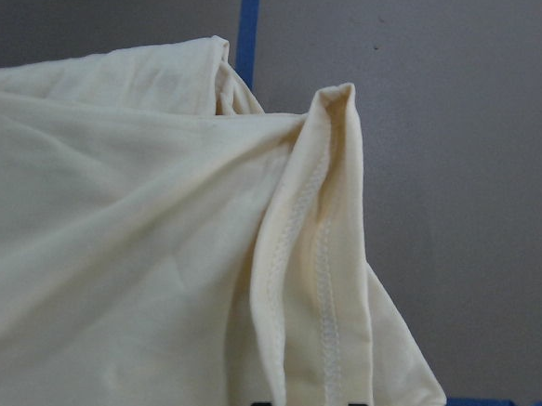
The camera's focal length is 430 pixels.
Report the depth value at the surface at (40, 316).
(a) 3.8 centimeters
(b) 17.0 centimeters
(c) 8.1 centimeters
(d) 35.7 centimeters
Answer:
b
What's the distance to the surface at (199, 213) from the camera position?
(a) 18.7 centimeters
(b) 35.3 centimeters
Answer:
a
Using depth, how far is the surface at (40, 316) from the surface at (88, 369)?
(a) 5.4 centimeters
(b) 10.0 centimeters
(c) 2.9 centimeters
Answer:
c
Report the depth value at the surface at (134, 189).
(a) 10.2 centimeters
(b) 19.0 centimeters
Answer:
b
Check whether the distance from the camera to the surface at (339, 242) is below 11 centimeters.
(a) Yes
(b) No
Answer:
b
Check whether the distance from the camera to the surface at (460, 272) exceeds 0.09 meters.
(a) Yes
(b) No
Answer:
a
